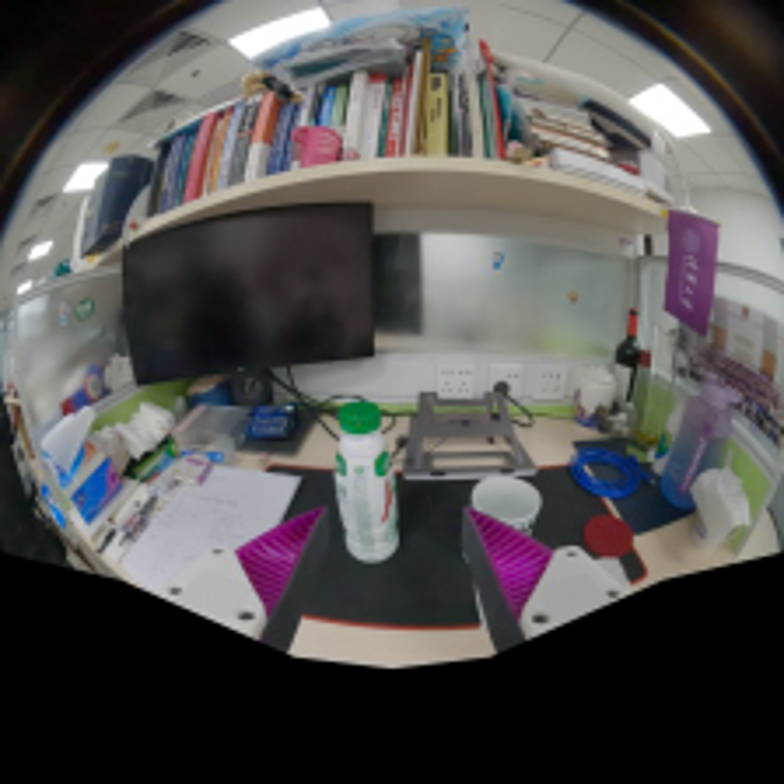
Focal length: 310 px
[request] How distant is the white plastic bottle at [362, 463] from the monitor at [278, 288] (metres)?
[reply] 0.417 m.
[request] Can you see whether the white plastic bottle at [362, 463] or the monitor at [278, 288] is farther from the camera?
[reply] The monitor.
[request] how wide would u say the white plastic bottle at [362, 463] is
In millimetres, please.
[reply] 58 mm.
